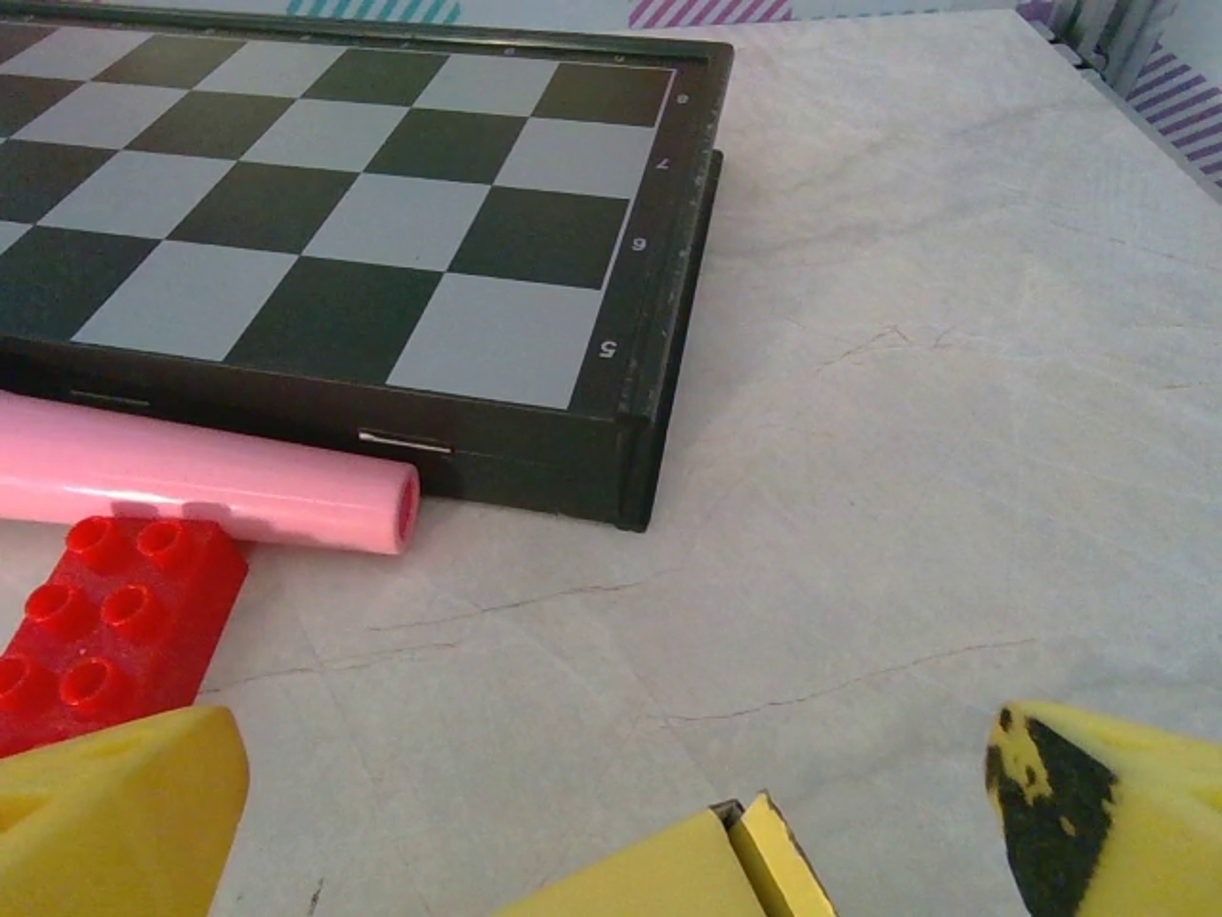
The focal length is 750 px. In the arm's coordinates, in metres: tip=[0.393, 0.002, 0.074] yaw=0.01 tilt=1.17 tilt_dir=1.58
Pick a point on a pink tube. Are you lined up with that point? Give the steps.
Pink tube: pixel (210, 488)
Spot straight below the gripper: (616, 865)
Error right in the picture ≈ -0.090 m
Error up in the picture ≈ 0.072 m
Picture right, in the arm's axes = (cos(yaw), sin(yaw)) = (cos(0.01), sin(0.01)) = (1.000, 0.010)
Picture up, in the arm's axes = (-sin(yaw), cos(yaw)) = (-0.010, 1.000)
Move = error right × picture right + error up × picture up = -0.090 × (1.000, 0.010) + 0.072 × (-0.010, 1.000) = (-0.091, 0.071) m
Target = tip + move = (0.393, 0.002) + (-0.091, 0.071) = (0.302, 0.073) m
Length of the move = √((-0.091)² + 0.071²) = 0.115 m
Lined up (within 0.02 m)? 0.115 ≥ 0.02, so no
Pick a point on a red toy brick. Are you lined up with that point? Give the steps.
Red toy brick: pixel (104, 621)
Spot straight below the gripper: (616, 865)
Error right in the picture ≈ -0.103 m
Error up in the picture ≈ 0.041 m
Picture right, in the arm's axes = (cos(yaw), sin(yaw)) = (cos(0.01), sin(0.01)) = (1.000, 0.010)
Picture up, in the arm's axes = (-sin(yaw), cos(yaw)) = (-0.010, 1.000)
Move = error right × picture right + error up × picture up = -0.103 × (1.000, 0.010) + 0.041 × (-0.010, 1.000) = (-0.103, 0.040) m
Target = tip + move = (0.393, 0.002) + (-0.103, 0.040) = (0.290, 0.042) m
Length of the move = √((-0.103)² + 0.040²) = 0.110 m
Lined up (within 0.02 m)? 0.110 ≥ 0.02, so no
